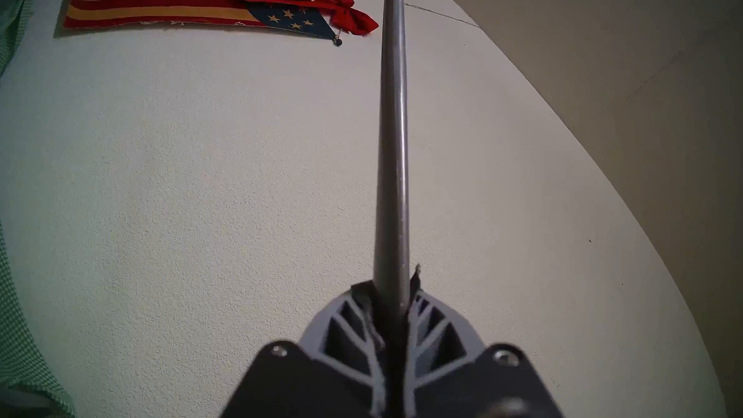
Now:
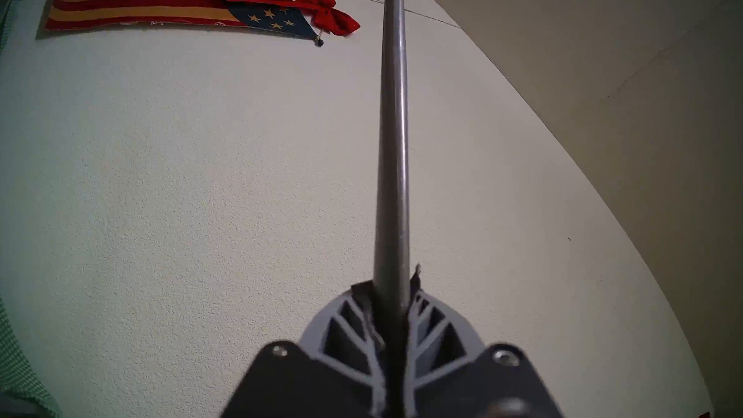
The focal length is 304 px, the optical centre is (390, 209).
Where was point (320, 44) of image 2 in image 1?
[339, 44]
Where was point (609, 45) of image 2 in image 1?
[629, 43]
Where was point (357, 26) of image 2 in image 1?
[376, 25]
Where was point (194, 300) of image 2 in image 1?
[214, 297]
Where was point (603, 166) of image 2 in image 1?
[624, 167]
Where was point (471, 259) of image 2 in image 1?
[490, 260]
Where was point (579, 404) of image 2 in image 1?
[597, 409]
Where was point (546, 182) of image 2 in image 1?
[567, 183]
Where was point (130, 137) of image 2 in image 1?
[152, 136]
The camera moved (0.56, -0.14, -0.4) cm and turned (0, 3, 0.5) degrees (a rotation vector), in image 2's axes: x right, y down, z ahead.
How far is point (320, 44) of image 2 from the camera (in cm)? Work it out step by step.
Same point in image 1: (339, 44)
Lens distortion: small
With the camera's turn undone = (339, 44) rotated by (0, -3, -0.5) degrees = (321, 43)
Disparity in x = 321 - 320 = 1 px, too small to triangulate
Depth ≈ 89.7 cm
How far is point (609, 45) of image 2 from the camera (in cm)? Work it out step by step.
Same point in image 1: (629, 43)
Lens distortion: too large to triangulate
Depth ≈ 141.7 cm
